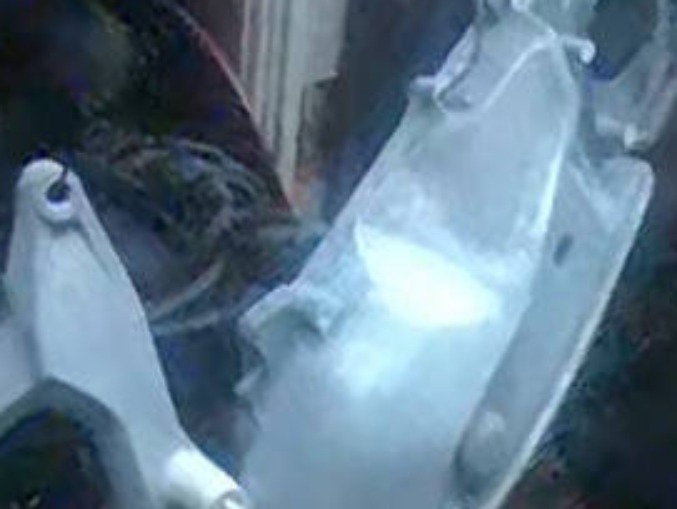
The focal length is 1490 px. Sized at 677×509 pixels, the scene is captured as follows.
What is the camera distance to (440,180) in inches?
29.72

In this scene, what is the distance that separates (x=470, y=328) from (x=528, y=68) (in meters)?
0.140

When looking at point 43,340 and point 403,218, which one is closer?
point 43,340

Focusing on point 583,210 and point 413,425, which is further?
point 583,210

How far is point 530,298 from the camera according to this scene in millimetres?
765

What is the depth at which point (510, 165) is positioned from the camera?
76.4 centimetres

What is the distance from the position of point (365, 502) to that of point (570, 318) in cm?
15.8

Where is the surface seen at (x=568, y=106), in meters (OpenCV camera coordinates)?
(0.117, -0.076, 0.780)

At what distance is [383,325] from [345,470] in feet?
0.235

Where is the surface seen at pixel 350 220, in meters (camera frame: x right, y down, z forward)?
(0.006, -0.017, 0.750)

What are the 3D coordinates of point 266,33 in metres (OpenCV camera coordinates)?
(-0.049, -0.150, 1.015)

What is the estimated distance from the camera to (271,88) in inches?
40.63

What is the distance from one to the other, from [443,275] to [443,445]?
8.2 cm

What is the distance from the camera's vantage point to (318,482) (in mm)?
715

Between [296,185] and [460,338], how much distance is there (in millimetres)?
360

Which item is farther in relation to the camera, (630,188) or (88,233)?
(630,188)

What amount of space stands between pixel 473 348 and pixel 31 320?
0.214 meters

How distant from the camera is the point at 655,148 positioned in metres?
0.900

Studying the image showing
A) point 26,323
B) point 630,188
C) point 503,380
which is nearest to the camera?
point 26,323

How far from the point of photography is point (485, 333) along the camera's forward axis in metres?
0.738

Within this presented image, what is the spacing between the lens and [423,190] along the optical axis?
2.468 ft

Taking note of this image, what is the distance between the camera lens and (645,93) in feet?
2.907

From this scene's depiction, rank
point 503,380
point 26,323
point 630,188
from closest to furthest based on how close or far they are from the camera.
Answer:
point 26,323 < point 503,380 < point 630,188
